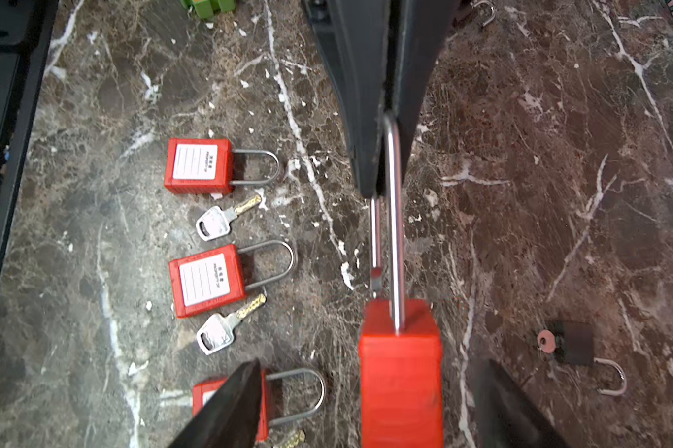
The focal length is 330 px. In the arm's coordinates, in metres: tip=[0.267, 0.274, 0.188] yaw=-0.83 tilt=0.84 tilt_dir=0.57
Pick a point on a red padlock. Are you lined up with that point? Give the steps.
Red padlock: at (400, 375)
Spot straight below the gripper: (362, 378)
Gap right in the picture: about 0.006 m
Gap up in the picture: about 0.002 m
Picture right, in the arm's axes = (cos(yaw), sin(yaw)) = (cos(-0.83), sin(-0.83)) = (0.675, -0.738)
Picture up, in the arm's axes = (-sin(yaw), cos(yaw)) = (0.738, 0.675)
Move = gap right * picture right + gap up * picture up = 0.006 * (0.675, -0.738) + 0.002 * (0.738, 0.675) = (0.006, -0.003) m
Target = tip + move = (0.267, 0.274) + (0.006, -0.003) = (0.273, 0.271) m
Distance to move = sqrt(0.006^2 + (-0.003)^2) = 0.007 m
Lined up (within 0.02 m)? 0.007 < 0.02, so yes
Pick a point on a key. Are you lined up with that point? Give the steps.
Key: at (224, 217)
Spot straight below the gripper: (362, 378)
Gap right in the picture: about -0.080 m
Gap up in the picture: about 0.088 m
Picture right, in the arm's axes = (cos(yaw), sin(yaw)) = (cos(-0.83), sin(-0.83)) = (0.675, -0.738)
Picture up, in the arm's axes = (-sin(yaw), cos(yaw)) = (0.738, 0.675)
Move = gap right * picture right + gap up * picture up = -0.080 * (0.675, -0.738) + 0.088 * (0.738, 0.675) = (0.011, 0.118) m
Target = tip + move = (0.267, 0.274) + (0.011, 0.118) = (0.278, 0.392) m
Distance to move = sqrt(0.011^2 + 0.118^2) = 0.119 m
Lined up (within 0.02 m)? 0.119 >= 0.02, so no
